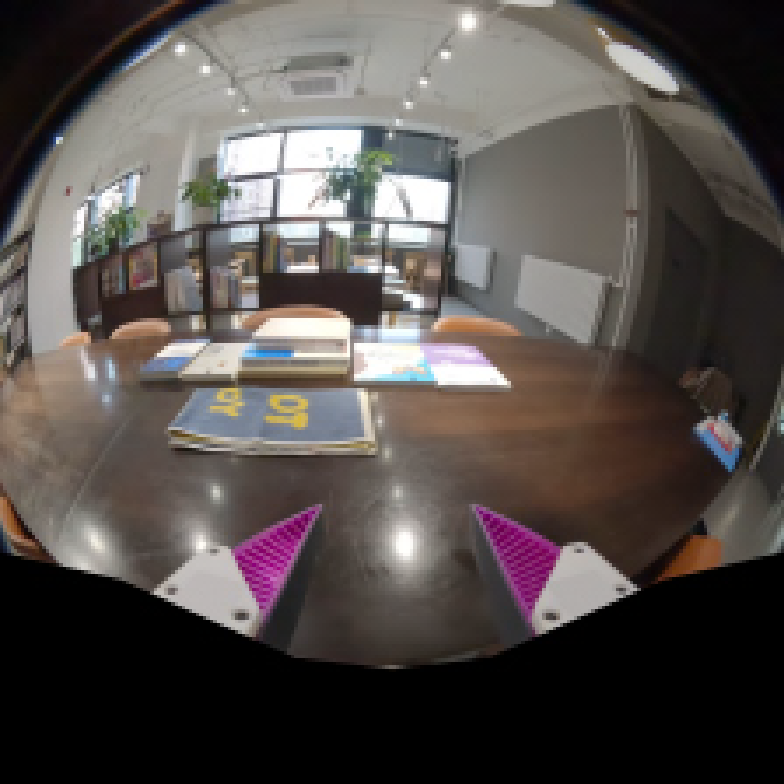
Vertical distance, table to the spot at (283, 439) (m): 0.019
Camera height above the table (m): 0.320
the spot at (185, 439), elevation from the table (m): 0.015
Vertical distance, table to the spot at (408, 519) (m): 0.000
